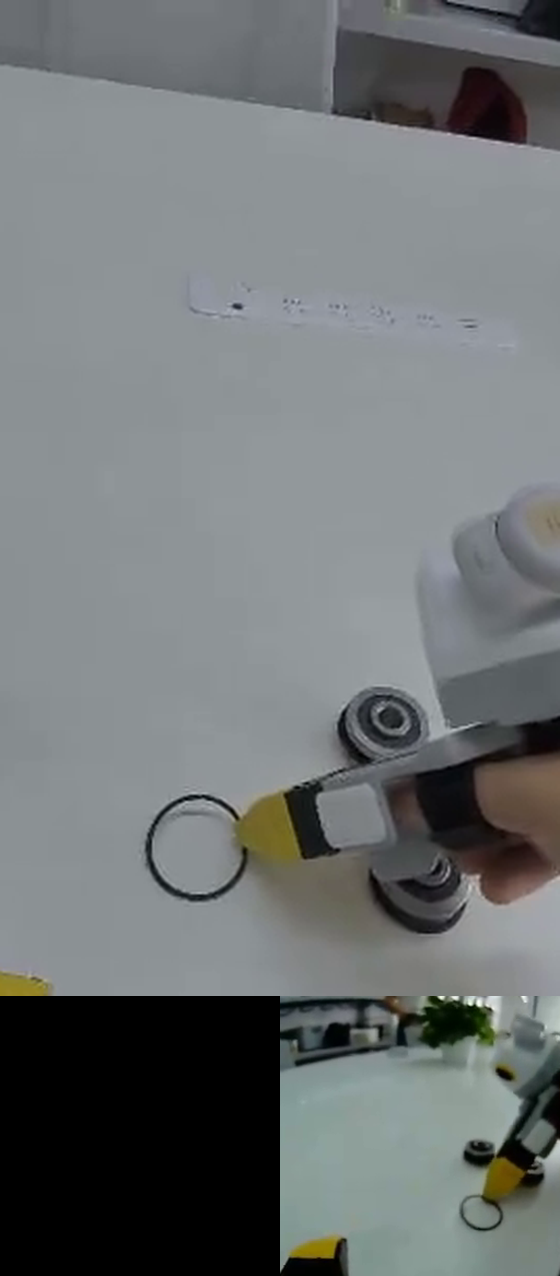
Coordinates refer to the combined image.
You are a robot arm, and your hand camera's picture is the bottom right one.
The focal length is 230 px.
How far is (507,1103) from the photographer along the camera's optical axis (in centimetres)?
51.6

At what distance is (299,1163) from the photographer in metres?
0.299

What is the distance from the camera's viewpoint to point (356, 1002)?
8.161 feet

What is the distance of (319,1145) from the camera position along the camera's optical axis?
345 millimetres

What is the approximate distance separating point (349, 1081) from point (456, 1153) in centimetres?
49.3

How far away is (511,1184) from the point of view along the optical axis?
215mm

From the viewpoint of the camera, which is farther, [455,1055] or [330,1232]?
[455,1055]

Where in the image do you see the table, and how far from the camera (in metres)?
(313, 1147), 0.338 metres

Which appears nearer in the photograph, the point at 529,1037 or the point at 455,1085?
the point at 529,1037

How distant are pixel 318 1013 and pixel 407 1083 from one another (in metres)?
2.410

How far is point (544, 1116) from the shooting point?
19.5cm

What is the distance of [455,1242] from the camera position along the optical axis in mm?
192

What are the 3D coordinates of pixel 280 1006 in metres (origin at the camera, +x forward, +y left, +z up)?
(1.727, 1.421, 1.235)

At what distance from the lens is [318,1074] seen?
2.648ft

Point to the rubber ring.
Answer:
(481,1213)

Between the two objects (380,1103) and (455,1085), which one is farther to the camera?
(455,1085)

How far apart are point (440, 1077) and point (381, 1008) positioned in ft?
8.850

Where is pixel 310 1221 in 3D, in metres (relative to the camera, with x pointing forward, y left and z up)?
(0.209, 0.115, -0.087)

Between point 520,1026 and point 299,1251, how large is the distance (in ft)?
0.829
